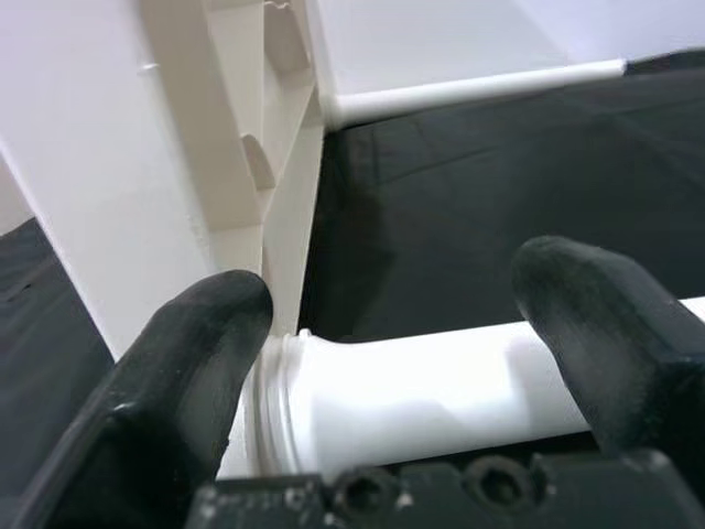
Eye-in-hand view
Query: distance camera the leg at (420, 397)
No need to be exact.
Result: approximately 12 centimetres
Query: Let me know the depth of the spot at pixel (170, 159). No need to be exact.
Result: approximately 9 centimetres
Query: How far away does the spot at pixel (47, 185) sit from the point where this was shot? No need to be exact.
Result: approximately 10 centimetres
Query: Need depth of the spot at pixel (119, 35) from the camera. No need to be exact.
Result: approximately 8 centimetres
Query: What's farther from the viewpoint: the spot at pixel (432, 36) or the spot at pixel (176, 229)?
Result: the spot at pixel (432, 36)
